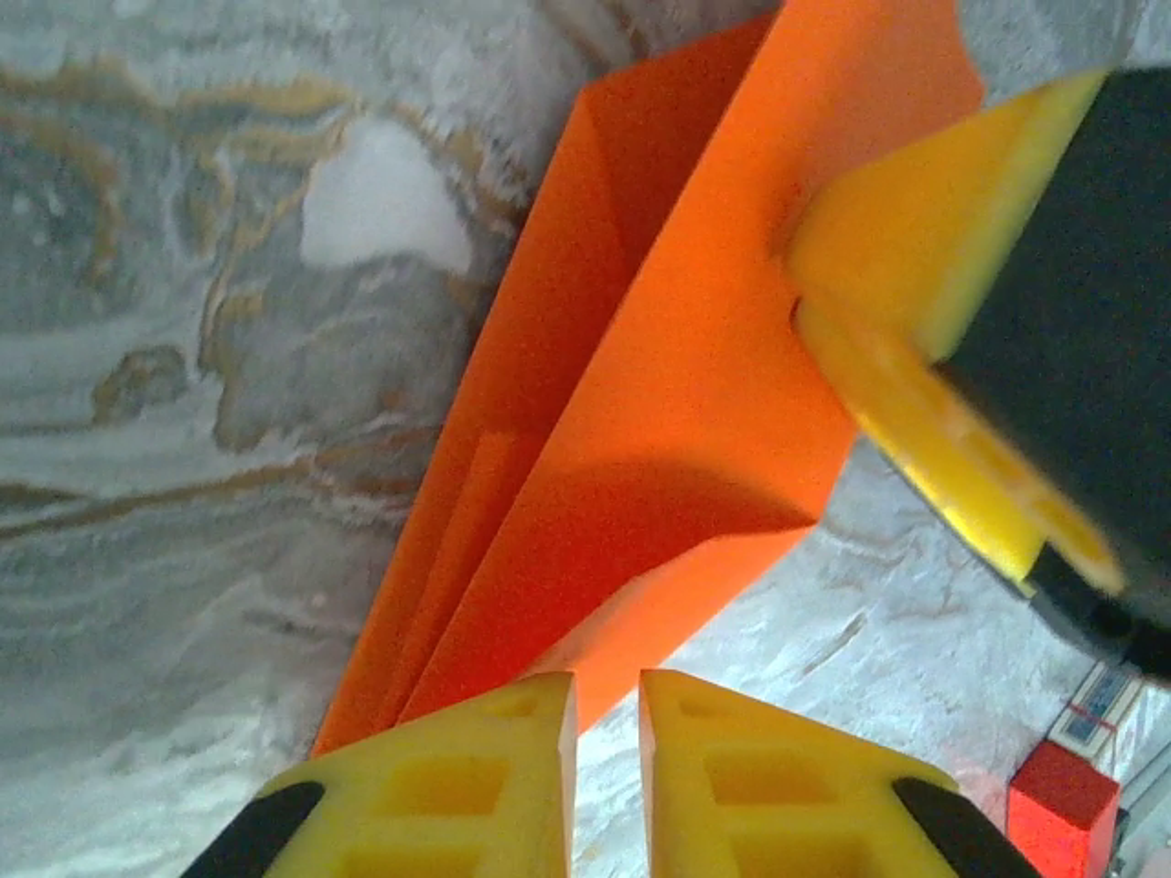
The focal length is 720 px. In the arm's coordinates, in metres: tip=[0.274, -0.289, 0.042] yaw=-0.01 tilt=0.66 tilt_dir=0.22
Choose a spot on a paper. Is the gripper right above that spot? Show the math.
Paper: pixel (657, 421)
Going straight down, the gripper lands at: (555, 667)
Error right in the picture ≈ 0.021 m
Error up in the picture ≈ 0.032 m
Picture right, in the arm's axes = (cos(yaw), sin(yaw)) = (cos(-0.01), sin(-0.01)) = (1.000, -0.010)
Picture up, in the arm's axes = (-sin(yaw), cos(yaw)) = (0.010, 1.000)
Move = error right · picture right + error up · picture up = 0.021 · (1.000, -0.010) + 0.032 · (0.010, 1.000) = (0.021, 0.032) m
Goal = tip + move = (0.274, -0.289) + (0.021, 0.032) = (0.295, -0.257) m
Length of the move = √(0.021² + 0.032²) = 0.038 m
Lined up (within 0.02 m)? 0.038 ≥ 0.02, so no
